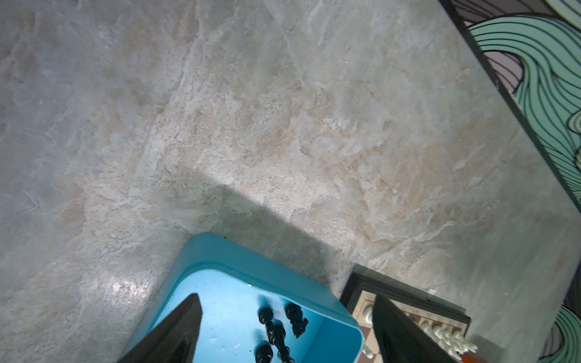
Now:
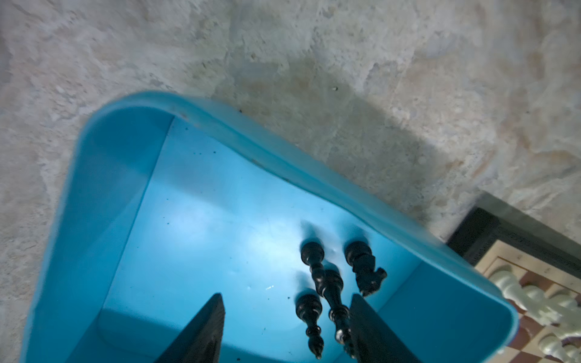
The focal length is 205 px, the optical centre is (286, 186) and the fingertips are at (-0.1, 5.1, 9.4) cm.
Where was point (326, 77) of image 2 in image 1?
[271, 217]
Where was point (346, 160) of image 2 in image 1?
[283, 256]
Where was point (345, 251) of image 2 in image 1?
[285, 310]
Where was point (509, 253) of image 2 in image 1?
[370, 296]
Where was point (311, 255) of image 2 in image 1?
[265, 317]
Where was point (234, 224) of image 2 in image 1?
[216, 304]
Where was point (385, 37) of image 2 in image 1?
[297, 198]
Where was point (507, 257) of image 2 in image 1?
[370, 299]
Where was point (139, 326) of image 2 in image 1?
out of view
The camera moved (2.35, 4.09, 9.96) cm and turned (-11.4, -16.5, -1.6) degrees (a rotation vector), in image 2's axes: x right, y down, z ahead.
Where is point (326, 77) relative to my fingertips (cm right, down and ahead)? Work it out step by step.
In image 1: (271, 217)
Lens distortion: small, but non-square pixels can throw off triangulation
Depth by eye: about 10.6 cm
Right of the camera: about 2.1 cm
Down from the camera: about -5.3 cm
Offset = (right, down, depth) - fingertips = (2.1, -5.3, 10.6) - (-0.1, 5.1, 9.4) = (2.2, -10.4, 1.2) cm
Between the fingers? no
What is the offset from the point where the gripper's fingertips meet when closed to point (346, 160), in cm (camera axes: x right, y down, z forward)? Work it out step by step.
In image 1: (283, 256)
Lens distortion: small, but non-square pixels can throw off triangulation
Depth by eye: about 12.2 cm
Right of the camera = (x - centre x) * depth / focal length = (346 - 286) * 12.2 / 205 = 3.6 cm
Down from the camera = (y - centre y) * depth / focal length = (160 - 186) * 12.2 / 205 = -1.5 cm
Offset = (right, down, depth) - fingertips = (3.6, -1.5, 12.2) - (-0.1, 5.1, 9.4) = (3.7, -6.6, 2.8) cm
Between the fingers? no
